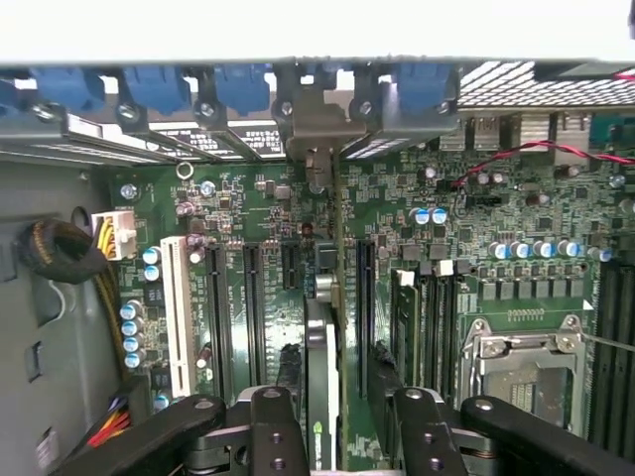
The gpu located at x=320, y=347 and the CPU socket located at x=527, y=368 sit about 14.7 centimeters from each other.
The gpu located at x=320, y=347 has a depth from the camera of 15.5 centimeters.
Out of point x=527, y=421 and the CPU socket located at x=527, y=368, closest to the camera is point x=527, y=421.
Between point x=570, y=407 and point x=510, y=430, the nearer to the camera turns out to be point x=510, y=430.
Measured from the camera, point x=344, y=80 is 10.1 centimeters away.
